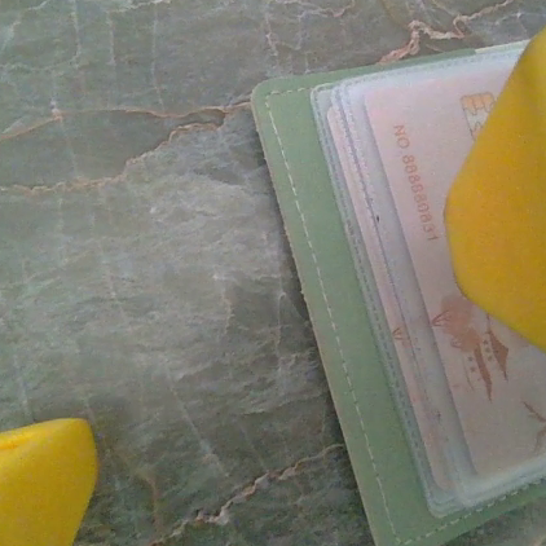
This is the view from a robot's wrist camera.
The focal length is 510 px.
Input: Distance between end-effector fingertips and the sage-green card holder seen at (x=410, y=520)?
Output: about 2.7 centimetres
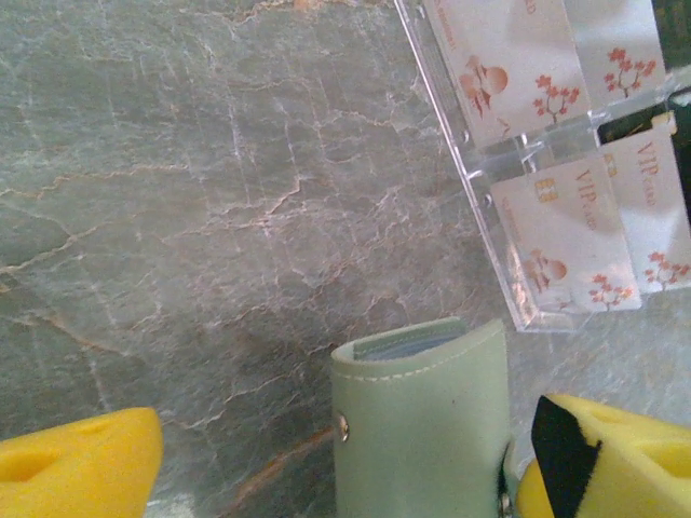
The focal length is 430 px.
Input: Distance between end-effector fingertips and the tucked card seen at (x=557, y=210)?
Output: about 17.4 centimetres
